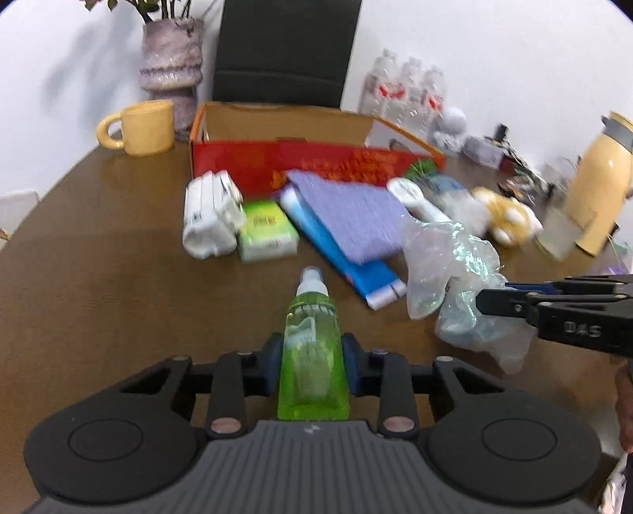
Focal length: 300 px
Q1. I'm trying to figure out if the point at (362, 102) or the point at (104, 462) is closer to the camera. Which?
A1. The point at (104, 462)

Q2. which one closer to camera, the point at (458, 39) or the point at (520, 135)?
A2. The point at (458, 39)

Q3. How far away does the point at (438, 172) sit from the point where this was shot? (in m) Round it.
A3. Around 0.37 metres

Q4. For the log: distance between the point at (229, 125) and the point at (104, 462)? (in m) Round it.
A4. Around 0.52 metres

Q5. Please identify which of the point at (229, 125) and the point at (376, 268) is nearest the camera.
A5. The point at (376, 268)

